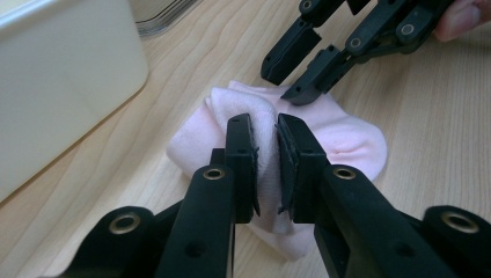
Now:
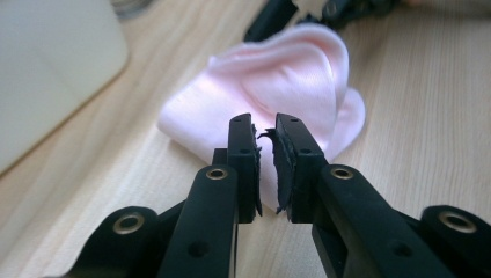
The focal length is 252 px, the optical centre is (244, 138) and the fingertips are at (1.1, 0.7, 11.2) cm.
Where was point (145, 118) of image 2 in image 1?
[161, 139]
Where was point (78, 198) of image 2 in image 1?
[91, 218]
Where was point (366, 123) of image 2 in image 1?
[386, 155]
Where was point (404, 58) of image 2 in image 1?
[427, 88]
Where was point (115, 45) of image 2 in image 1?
[136, 64]
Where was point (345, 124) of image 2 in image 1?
[366, 162]
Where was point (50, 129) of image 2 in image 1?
[68, 145]
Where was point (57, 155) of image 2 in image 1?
[73, 172]
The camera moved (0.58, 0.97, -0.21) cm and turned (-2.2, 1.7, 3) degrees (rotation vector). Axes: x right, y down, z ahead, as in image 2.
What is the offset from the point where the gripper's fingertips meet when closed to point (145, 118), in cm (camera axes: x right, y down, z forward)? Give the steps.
Same point in image 1: (161, 139)
Lens distortion: small
Corrected for the turn = (161, 139) rotated by (2.2, -1.7, -3) degrees = (153, 134)
Disparity in y = 134 − 118 = 16 px
Pixels from centre = 134 − 138 = -4 px
Depth = (focal length × move down − pixels from centre × move ahead) / disparity = (252 × 0.97 − (-4) × (-0.21)) / 16 = (244.44 − 0.84) / 16 = 243.6 / 16 = 15.2 cm
Right of the camera = (x − centre x) × depth / focal length = (145 − 244) × 15.2 / 252 = -6.0 cm
Down from the camera = (y − centre y) × depth / focal length = (118 − 138) × 15.2 / 252 = -1.2 cm
Offset = (right, down, depth) − fingertips = (-6.0, -1.2, 15.2) − (1.1, 0.7, 11.2) = (-7.1, -1.9, 4.0) cm
Between the fingers? no
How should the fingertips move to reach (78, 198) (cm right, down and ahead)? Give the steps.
Same point in image 1: (91, 218)
Lens distortion: small
Corrected for the turn = (91, 218) rotated by (2.2, -1.7, -3) degrees = (87, 217)
Disparity in y = 217 − 198 = 19 px
Pixels from centre = 217 − 138 = 79 px
Depth = (focal length × move down − pixels from centre × move ahead) / disparity = (252 × 0.97 − 79 × (-0.21)) / 19 = (244.44 − (-16.59)) / 19 = 261.03 / 19 = 13.7 cm
Right of the camera ≈ -9.2 cm
Down from the camera ≈ 3.3 cm
Offset = (right, down, depth) − fingertips = (-9.2, 3.3, 13.7) − (1.1, 0.7, 11.2) = (-10.3, 2.6, 2.5) cm
Between the fingers? no
